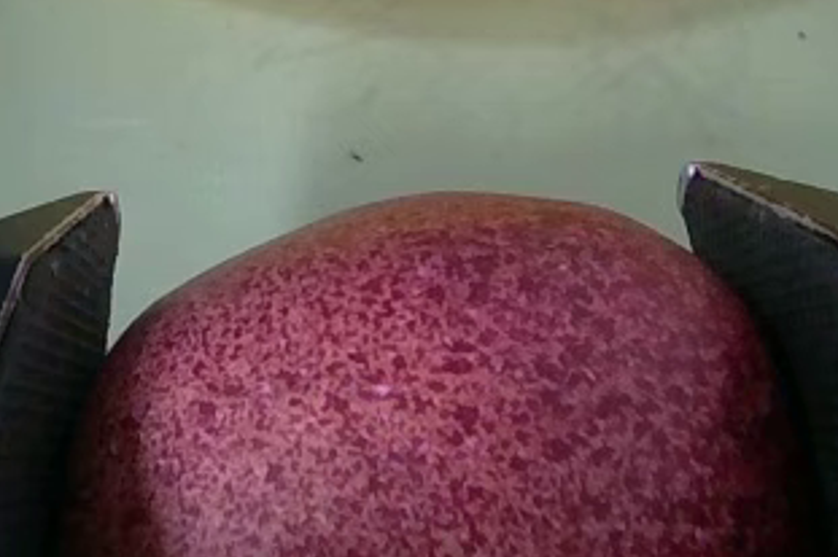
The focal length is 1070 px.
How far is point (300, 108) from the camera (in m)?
0.147
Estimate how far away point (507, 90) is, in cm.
14.0
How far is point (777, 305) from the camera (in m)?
0.080
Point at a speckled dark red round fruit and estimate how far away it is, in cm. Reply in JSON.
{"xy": [435, 496], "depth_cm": 6.5}
